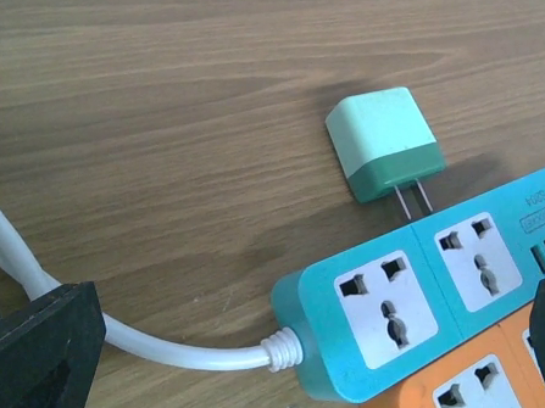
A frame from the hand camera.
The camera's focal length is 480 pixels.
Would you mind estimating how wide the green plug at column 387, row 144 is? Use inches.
1.8 inches

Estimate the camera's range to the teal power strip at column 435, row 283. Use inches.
7.4 inches

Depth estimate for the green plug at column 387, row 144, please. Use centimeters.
21.1 centimeters

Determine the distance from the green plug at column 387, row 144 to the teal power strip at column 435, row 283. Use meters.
0.061 meters

